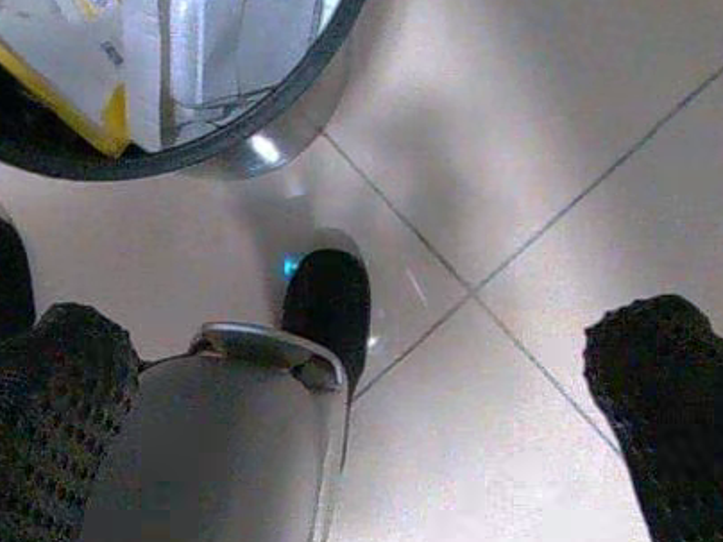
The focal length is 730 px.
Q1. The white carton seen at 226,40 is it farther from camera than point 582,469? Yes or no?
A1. No

